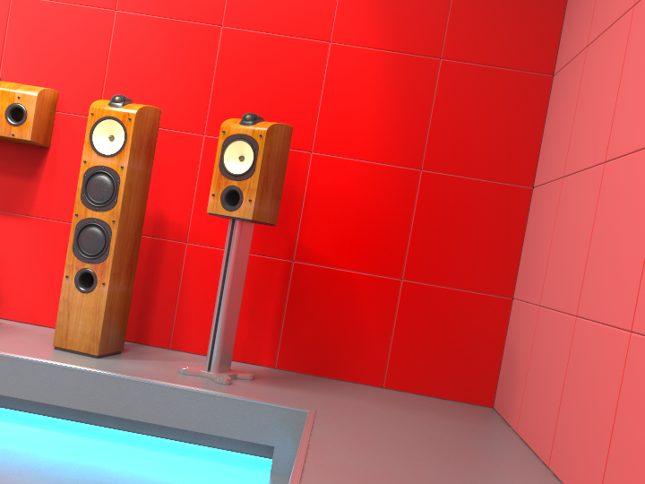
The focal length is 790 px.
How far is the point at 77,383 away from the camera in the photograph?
2.85 meters

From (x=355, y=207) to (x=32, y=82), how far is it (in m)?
1.61

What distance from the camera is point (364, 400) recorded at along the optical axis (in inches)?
127

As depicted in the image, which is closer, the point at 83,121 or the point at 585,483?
the point at 585,483

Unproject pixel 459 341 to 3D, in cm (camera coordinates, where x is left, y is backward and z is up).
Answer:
(-61, -359, -45)

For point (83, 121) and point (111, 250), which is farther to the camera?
point (83, 121)

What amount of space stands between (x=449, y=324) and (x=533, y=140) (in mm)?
895

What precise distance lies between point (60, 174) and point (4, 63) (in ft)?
1.91

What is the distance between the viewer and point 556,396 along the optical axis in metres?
2.64

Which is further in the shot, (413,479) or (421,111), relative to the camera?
(421,111)

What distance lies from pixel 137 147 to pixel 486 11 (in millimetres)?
1659

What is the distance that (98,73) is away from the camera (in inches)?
144

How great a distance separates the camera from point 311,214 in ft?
11.9

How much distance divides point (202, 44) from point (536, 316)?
1.90 meters

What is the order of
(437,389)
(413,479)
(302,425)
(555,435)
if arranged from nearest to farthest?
(413,479)
(555,435)
(302,425)
(437,389)

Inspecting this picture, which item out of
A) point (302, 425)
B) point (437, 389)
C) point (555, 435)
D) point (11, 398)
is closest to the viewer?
point (555, 435)

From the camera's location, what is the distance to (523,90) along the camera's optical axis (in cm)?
359

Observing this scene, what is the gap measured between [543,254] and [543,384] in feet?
1.91

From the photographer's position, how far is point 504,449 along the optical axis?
9.03 feet

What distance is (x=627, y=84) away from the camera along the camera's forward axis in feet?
8.23

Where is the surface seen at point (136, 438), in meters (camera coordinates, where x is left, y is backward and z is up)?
(0.71, -2.96, -0.75)

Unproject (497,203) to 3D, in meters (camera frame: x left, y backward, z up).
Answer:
(-0.78, -3.59, 0.17)

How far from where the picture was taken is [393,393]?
11.6ft
